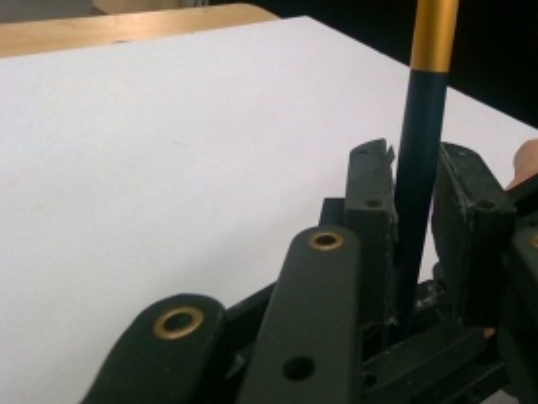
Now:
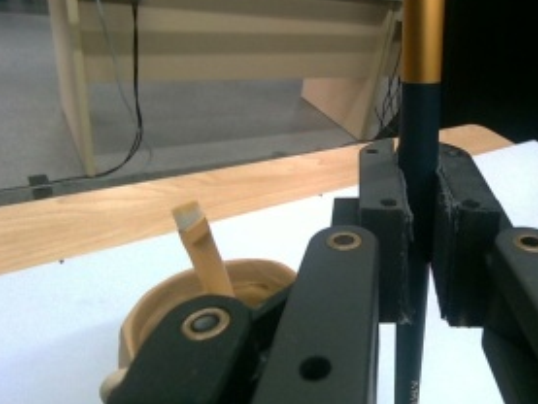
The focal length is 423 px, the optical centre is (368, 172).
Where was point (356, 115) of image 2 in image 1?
hidden
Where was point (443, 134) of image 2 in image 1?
[198, 11]
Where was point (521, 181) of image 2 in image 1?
[274, 52]
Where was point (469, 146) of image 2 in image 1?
[228, 23]
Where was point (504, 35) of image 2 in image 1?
out of view
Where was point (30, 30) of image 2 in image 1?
out of view
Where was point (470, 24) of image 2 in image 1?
out of view
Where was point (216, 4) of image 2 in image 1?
out of view
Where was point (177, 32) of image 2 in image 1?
out of view
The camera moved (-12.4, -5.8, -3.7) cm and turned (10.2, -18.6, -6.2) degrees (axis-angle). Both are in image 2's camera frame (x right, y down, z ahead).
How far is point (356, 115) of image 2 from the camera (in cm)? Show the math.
Match in image 1: hidden, so can't triangulate
Depth ≈ 207.7 cm
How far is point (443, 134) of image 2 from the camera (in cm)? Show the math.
Match in image 1: (198, 11)
Lens distortion: small
Corrected for the turn = (198, 11) rotated by (-10.2, 18.6, 6.2) degrees = (360, 92)
Shift in x = 360 − 443 = -83 px
Pixels from centre = 360 − 368 = -8 px
Depth = (focal length × move right − pixels from centre × move ahead) / shift = (423 × (-12.4) − (-8) × (-3.7)) / (-83) = (-5245.2 − 29.6) / (-83) = -5274.8 / (-83) = 63.6 cm
